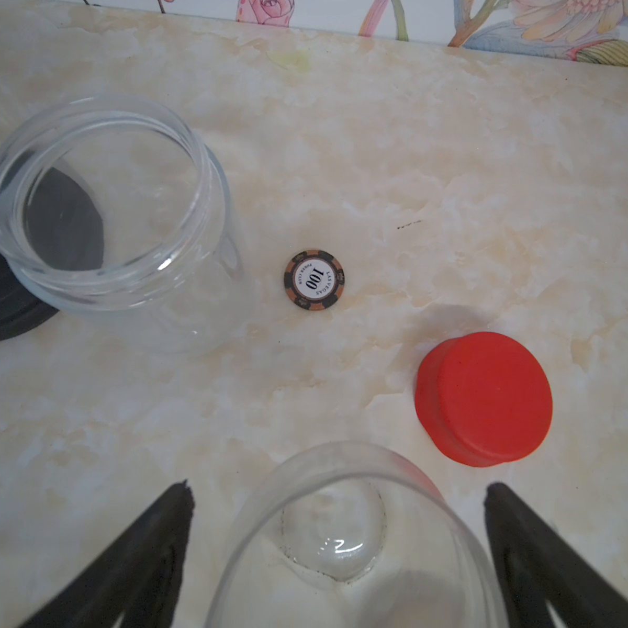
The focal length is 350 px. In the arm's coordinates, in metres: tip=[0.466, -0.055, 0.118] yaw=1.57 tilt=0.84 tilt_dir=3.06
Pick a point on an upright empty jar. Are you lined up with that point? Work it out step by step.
Upright empty jar: at (349, 549)
Spot straight below the gripper: (321, 479)
Offset right in the picture ≈ 0.015 m
Offset up in the picture ≈ -0.032 m
Picture right, in the arm's axes = (cos(yaw), sin(yaw)) = (cos(1.57), sin(1.57)) = (0.001, 1.000)
Picture up, in the arm's axes = (-sin(yaw), cos(yaw)) = (-1.000, 0.001)
Move = offset right * picture right + offset up * picture up = 0.015 * (0.001, 1.000) + (-0.032) * (-1.000, 0.001) = (0.032, 0.015) m
New position = tip + move = (0.466, -0.055) + (0.032, 0.015) = (0.498, -0.040) m
Distance to move = sqrt(0.032^2 + 0.015^2) = 0.035 m
Lined up (within 0.02 m)? 0.035 >= 0.02, so no
